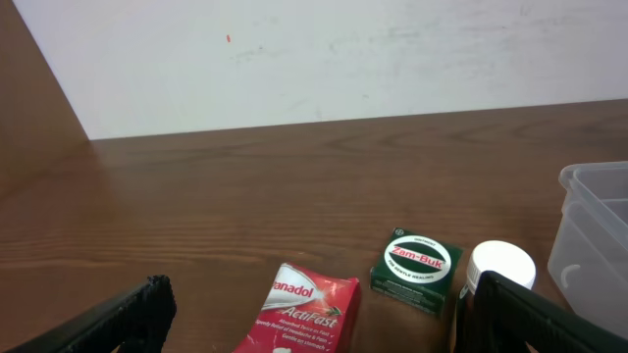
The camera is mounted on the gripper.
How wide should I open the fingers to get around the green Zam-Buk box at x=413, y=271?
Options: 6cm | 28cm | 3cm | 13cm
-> 6cm
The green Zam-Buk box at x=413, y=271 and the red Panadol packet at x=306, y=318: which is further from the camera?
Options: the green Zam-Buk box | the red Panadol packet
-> the green Zam-Buk box
